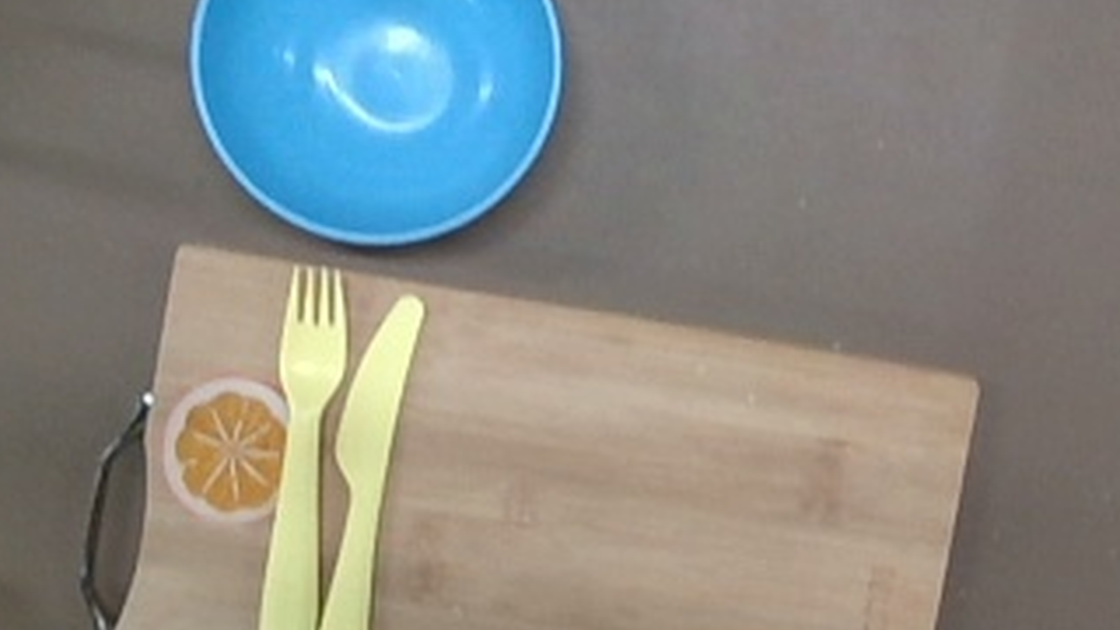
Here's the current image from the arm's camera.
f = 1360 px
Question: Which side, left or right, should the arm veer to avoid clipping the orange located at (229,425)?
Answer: Right

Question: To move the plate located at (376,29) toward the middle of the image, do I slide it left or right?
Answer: Right

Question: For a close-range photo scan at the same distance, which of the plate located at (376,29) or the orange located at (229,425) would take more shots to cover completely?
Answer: The plate

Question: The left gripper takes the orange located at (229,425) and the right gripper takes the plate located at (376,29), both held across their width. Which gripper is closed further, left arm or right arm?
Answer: Left arm

